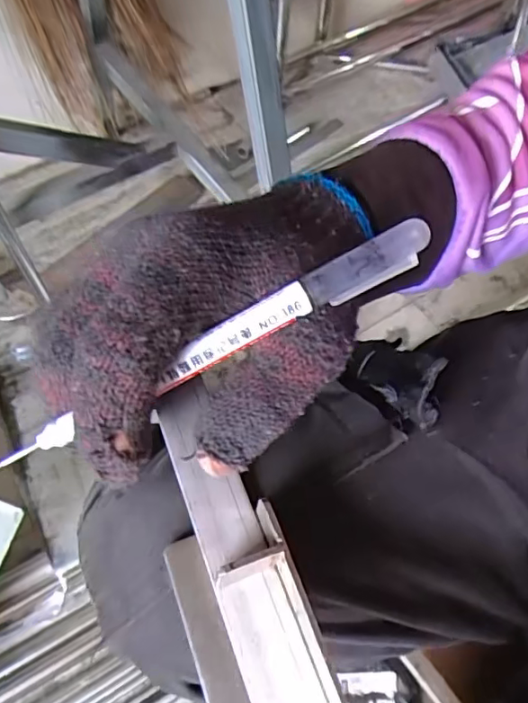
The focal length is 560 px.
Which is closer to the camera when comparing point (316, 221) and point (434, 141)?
point (316, 221)

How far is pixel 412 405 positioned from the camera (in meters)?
0.267

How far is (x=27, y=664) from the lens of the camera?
607 millimetres

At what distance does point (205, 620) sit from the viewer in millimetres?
205

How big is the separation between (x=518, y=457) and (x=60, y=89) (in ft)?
2.970

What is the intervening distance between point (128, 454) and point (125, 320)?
4.3 cm

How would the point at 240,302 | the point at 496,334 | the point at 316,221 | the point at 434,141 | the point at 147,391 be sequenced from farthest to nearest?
the point at 496,334
the point at 434,141
the point at 316,221
the point at 240,302
the point at 147,391

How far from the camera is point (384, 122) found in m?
1.139

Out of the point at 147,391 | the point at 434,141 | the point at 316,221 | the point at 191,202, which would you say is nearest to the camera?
the point at 147,391

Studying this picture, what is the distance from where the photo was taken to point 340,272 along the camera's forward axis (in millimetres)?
190

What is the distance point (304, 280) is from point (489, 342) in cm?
17.6

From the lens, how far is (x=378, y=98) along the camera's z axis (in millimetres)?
1166

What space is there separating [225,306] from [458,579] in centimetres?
18.2

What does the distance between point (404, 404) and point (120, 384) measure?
0.494 ft

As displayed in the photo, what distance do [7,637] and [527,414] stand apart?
24.55 inches

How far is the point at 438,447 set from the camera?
0.260 meters

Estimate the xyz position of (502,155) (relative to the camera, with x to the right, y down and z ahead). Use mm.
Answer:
(119, -97, 290)

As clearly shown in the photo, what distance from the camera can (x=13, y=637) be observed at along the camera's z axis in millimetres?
623

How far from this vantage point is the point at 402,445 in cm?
25.3

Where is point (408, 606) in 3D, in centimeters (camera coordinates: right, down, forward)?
(6.6, 11.7, 25.1)

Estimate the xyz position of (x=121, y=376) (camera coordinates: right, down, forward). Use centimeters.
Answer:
(-4.2, 0.8, 16.8)

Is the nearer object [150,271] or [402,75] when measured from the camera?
[150,271]

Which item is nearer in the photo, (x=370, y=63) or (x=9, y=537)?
(x=9, y=537)
